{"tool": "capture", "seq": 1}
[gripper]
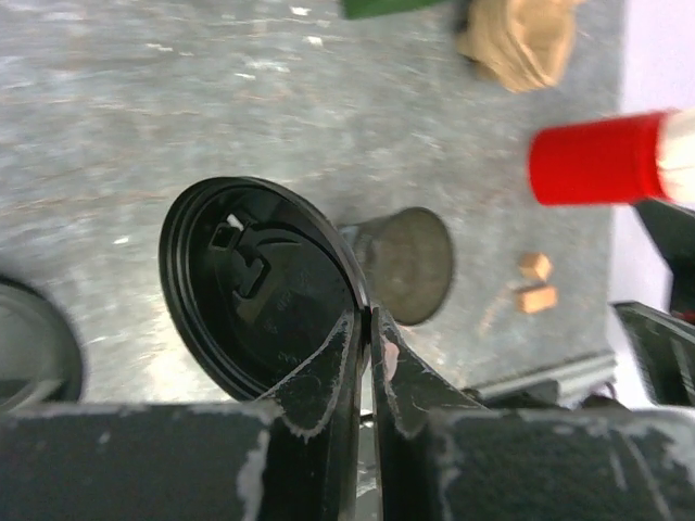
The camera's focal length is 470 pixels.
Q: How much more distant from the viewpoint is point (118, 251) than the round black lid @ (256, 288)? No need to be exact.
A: 133 mm
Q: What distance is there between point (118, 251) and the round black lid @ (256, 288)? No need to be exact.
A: 176 mm
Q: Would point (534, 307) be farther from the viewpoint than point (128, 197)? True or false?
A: true
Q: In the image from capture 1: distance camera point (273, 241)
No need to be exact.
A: 172 mm
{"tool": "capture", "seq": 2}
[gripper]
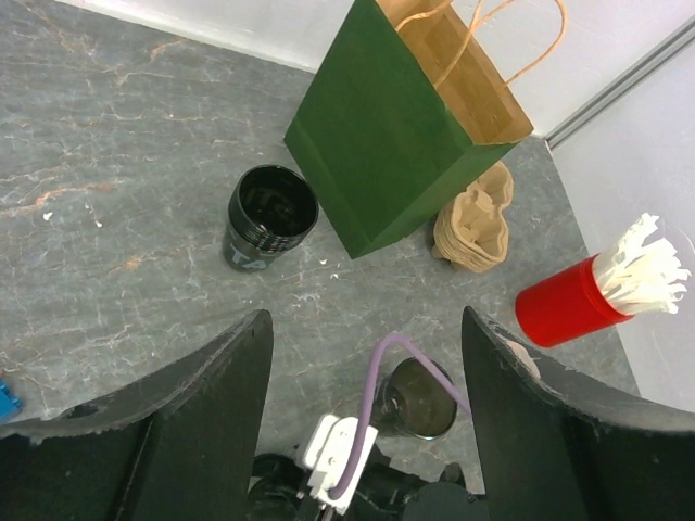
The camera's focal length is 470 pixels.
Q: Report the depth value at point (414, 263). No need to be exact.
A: 705 mm
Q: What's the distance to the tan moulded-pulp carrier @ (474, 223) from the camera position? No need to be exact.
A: 727 mm
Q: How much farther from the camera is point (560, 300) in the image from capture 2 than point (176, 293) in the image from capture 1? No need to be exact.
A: 505 mm
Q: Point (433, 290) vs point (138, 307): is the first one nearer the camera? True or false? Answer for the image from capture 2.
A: false
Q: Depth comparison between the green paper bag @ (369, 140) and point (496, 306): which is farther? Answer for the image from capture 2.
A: point (496, 306)
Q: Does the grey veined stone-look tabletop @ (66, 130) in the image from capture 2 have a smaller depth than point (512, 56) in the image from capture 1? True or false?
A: false
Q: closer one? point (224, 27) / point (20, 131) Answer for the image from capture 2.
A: point (20, 131)
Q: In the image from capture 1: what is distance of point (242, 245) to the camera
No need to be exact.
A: 177 mm
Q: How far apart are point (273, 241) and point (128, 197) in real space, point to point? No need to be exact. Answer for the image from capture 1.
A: 187 mm
